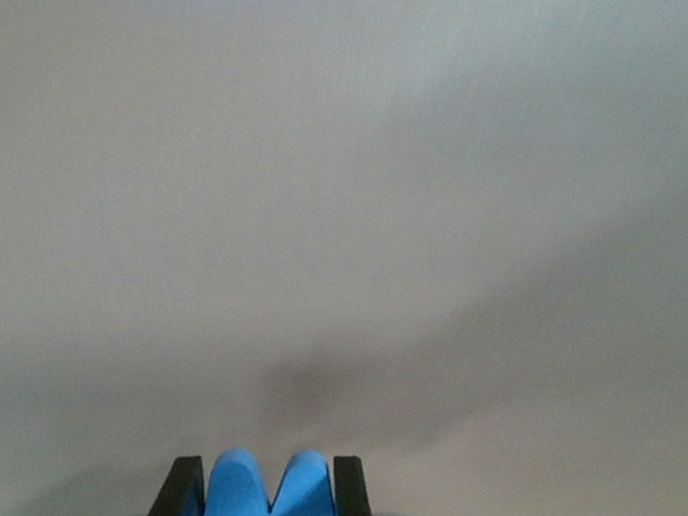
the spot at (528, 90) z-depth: 7.9 inches
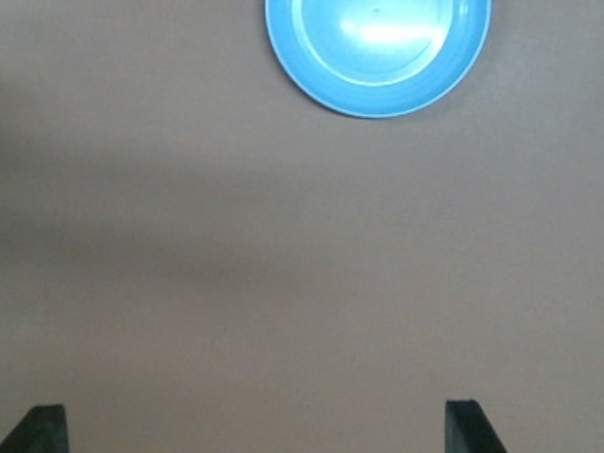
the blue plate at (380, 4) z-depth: 22.3 inches
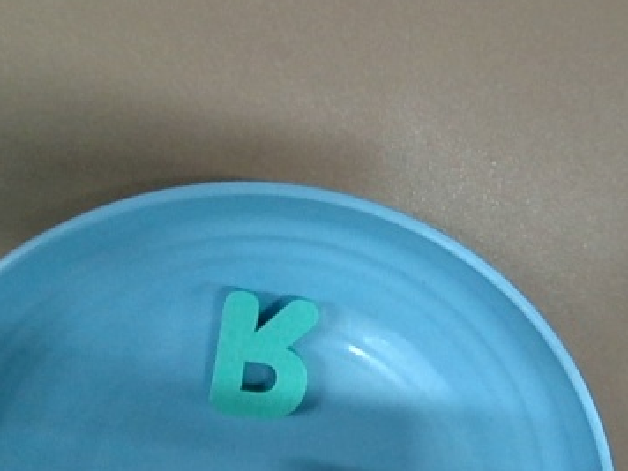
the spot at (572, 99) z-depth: 7.6 inches
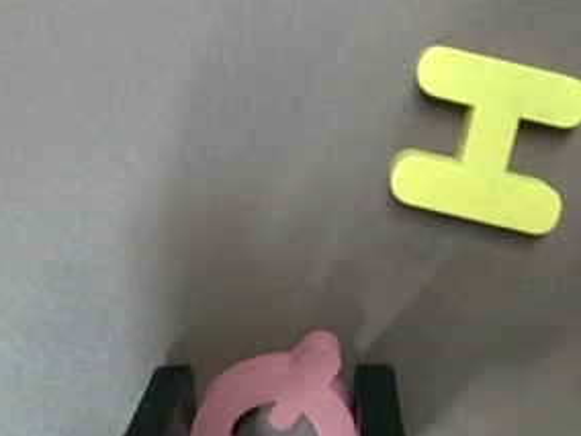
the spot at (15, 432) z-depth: 6.7 inches
